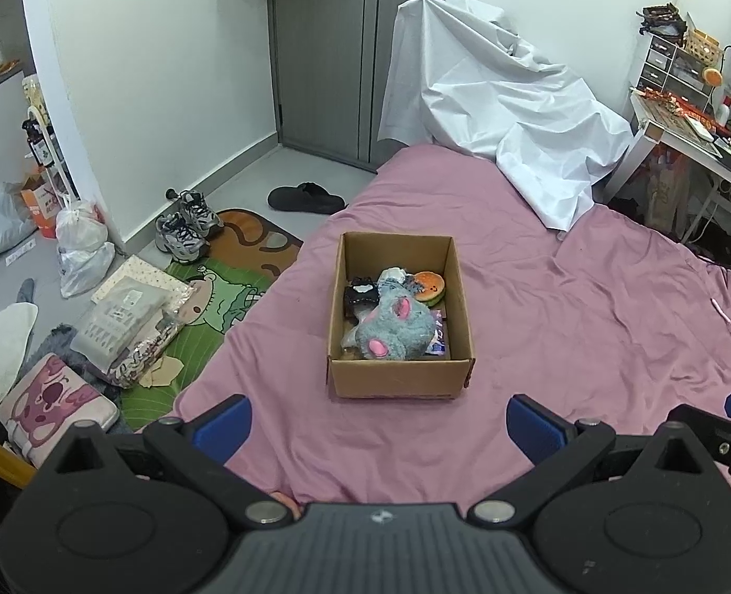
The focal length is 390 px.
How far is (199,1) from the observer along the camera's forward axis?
95.8cm

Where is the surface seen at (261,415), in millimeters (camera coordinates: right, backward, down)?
(-122, -428, 136)

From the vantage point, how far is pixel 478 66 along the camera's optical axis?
2.704 ft

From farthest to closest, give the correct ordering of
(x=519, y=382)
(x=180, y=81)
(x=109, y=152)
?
(x=180, y=81)
(x=109, y=152)
(x=519, y=382)

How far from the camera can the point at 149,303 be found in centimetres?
100.6

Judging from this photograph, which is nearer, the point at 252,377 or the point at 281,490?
the point at 281,490

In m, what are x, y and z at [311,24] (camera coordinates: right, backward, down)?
(-0.220, -1.227, -1.048)

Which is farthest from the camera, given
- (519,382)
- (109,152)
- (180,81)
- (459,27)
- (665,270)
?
(180,81)

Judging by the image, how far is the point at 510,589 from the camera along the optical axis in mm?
40

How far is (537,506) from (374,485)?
365 millimetres

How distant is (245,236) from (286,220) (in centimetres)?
15.7

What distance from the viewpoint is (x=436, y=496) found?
370 millimetres

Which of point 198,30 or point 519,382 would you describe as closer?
point 519,382

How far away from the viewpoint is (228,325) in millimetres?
1045

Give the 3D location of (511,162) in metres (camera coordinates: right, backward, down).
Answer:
(0.309, -0.759, -0.291)

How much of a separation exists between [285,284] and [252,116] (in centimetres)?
125.8

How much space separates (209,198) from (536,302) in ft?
4.33

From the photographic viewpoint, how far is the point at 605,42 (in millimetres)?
777

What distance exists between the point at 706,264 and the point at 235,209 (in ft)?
4.85

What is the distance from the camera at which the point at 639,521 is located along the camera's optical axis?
0.05 metres

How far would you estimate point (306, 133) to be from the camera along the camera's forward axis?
1618mm

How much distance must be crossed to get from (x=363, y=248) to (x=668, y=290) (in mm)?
562

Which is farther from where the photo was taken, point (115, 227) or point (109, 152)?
point (115, 227)
